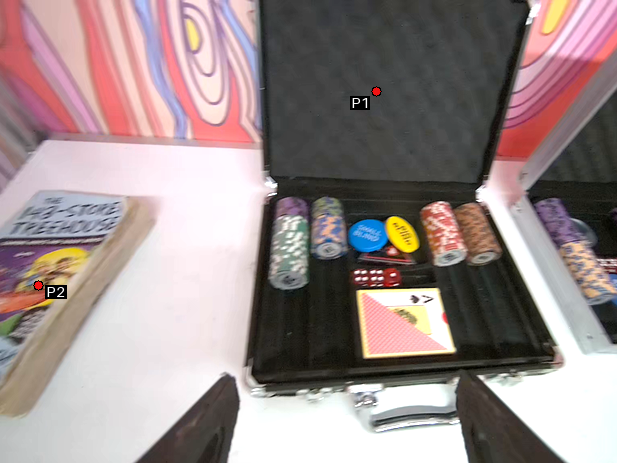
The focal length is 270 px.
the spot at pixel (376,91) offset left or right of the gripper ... 4.1 centimeters to the right
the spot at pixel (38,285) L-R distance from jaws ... 27.8 centimeters to the left
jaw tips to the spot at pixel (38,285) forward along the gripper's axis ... 14.0 centimeters
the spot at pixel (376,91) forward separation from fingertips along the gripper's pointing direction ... 29.4 centimeters
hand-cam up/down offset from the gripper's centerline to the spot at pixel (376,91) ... 8.8 centimeters up
